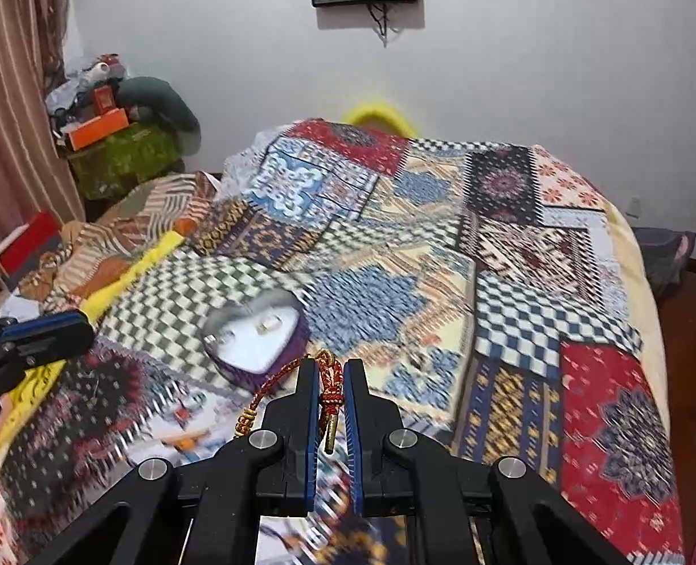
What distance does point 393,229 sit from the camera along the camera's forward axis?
54.0cm

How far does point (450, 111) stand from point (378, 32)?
419mm

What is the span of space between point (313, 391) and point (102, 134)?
63.92 inches

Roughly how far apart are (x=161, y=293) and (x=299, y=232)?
236mm

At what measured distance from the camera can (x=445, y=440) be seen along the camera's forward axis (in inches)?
8.71

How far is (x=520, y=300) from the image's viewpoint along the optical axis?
1.124 feet

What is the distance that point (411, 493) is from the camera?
0.219ft

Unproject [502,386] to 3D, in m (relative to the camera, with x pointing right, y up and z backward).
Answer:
(0.126, -0.083, -0.258)

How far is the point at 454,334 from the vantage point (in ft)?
0.93

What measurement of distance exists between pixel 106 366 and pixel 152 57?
5.715ft

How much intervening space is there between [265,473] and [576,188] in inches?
27.75

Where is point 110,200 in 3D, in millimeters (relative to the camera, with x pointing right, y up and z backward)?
(-1154, 407, -1408)

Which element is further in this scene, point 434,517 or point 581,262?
point 581,262

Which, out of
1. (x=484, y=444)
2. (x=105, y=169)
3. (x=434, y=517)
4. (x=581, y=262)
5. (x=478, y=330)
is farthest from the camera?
(x=105, y=169)

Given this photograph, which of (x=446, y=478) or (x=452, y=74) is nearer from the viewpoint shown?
(x=446, y=478)

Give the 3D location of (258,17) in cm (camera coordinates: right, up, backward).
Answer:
(-34.9, 110.9, -113.0)

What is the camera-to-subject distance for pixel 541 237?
0.52 metres

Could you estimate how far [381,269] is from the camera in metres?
0.40

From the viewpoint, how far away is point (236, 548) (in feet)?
0.15

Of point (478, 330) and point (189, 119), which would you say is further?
point (189, 119)

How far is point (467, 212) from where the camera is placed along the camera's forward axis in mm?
559

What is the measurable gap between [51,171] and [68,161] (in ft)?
0.34

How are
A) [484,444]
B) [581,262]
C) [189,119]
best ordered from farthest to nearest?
1. [189,119]
2. [581,262]
3. [484,444]
